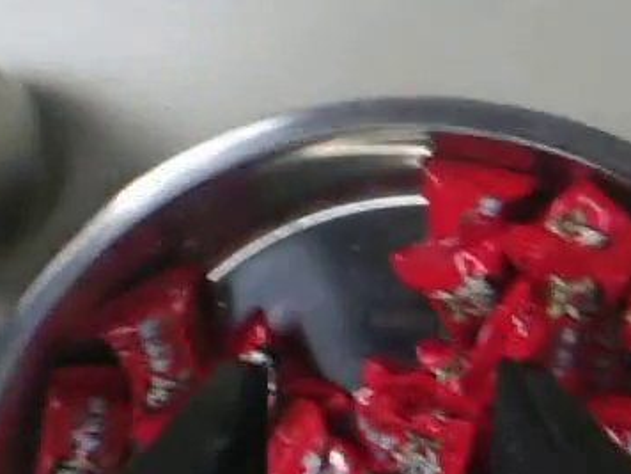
[request] Which is at a greater distance from the camera, the spot at (327, 16) or the spot at (571, 258)?
[reply] The spot at (327, 16).
[request] Length of the straight line joining the spot at (327, 16) and the spot at (257, 41), in m?
[reply] 0.021 m.
[request] What's the depth to the spot at (101, 181), in m?
[reply] 0.260 m.
[request] Looking at this photo, what's the depth of the spot at (109, 418), in m?
[reply] 0.240 m.
[request] For this image, determine the depth of the spot at (257, 41). Report lengths in m.
[reply] 0.247 m.
[request] What is the depth value of the spot at (11, 61), in m?
[reply] 0.267 m.
[request] Does the gap between the lens and the spot at (119, 295) exceed 0.4 m? Return a boolean.
[reply] False
